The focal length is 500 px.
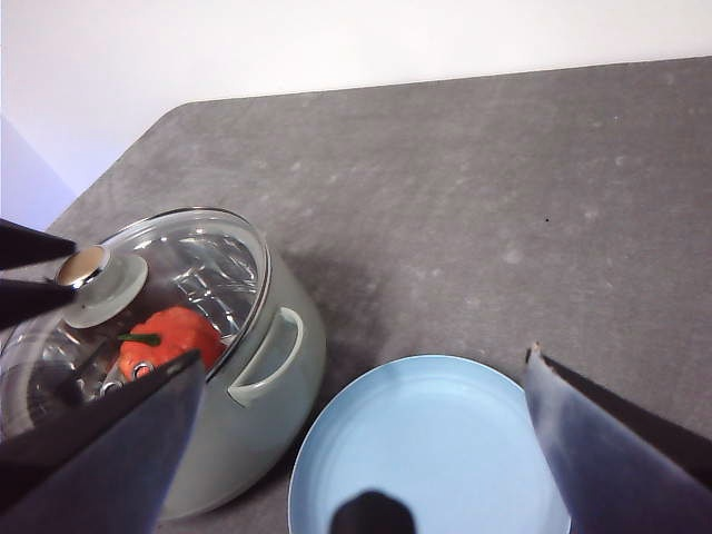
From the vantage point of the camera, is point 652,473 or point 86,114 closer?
point 652,473

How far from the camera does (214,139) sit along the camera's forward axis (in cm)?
87.5

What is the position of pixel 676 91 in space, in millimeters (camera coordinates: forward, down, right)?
(570, -197, 353)

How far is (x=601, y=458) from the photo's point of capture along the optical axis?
9.7 centimetres

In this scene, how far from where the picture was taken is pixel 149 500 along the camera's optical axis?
10.2 centimetres

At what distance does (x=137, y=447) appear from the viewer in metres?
0.096

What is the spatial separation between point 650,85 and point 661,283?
0.984 feet

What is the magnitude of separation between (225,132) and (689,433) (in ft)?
2.917

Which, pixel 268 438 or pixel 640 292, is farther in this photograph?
pixel 640 292

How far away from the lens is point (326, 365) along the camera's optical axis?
1.555ft

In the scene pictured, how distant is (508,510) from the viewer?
13.48 inches

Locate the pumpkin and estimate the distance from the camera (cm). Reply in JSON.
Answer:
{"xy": [168, 335], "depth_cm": 41.1}

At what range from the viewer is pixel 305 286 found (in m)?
0.555

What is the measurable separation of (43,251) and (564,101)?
0.579m

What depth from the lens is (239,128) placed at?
875 mm

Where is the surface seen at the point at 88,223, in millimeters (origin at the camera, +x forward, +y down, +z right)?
(817, -69, -448)

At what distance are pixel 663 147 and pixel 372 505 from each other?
450mm

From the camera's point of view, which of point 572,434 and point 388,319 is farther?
point 388,319
